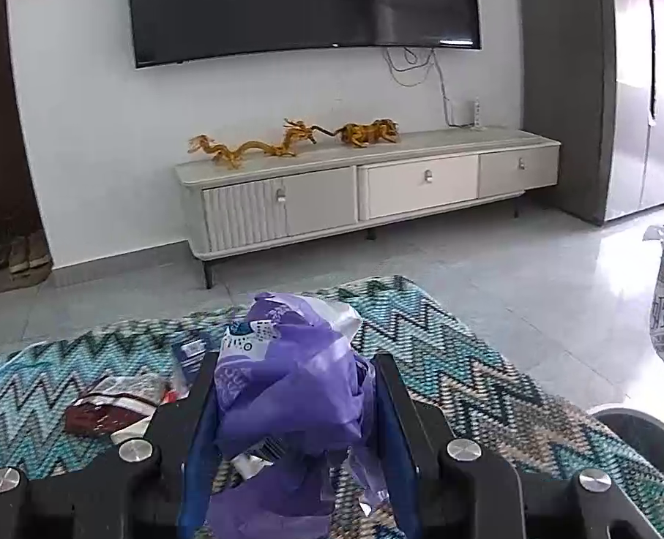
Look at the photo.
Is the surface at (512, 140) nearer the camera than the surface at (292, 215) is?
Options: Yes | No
No
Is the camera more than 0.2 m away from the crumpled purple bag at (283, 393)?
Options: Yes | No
No
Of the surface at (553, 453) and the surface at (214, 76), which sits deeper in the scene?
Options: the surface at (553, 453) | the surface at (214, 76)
the surface at (214, 76)
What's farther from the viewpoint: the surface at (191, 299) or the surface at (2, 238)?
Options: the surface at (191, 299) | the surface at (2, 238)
the surface at (2, 238)
